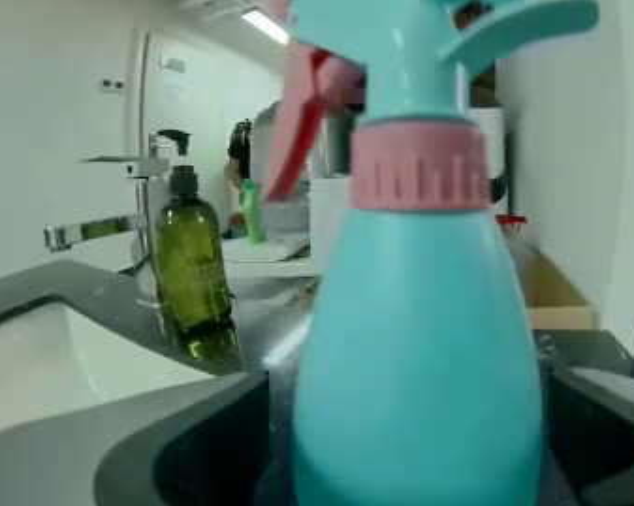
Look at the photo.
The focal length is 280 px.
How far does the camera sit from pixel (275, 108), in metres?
about 1.375 m
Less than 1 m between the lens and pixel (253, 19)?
no
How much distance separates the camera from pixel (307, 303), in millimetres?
about 557 mm
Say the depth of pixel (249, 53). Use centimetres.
about 308.2 cm
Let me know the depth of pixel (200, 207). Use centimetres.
about 27.2 cm
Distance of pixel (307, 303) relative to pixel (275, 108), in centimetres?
about 116.9 cm
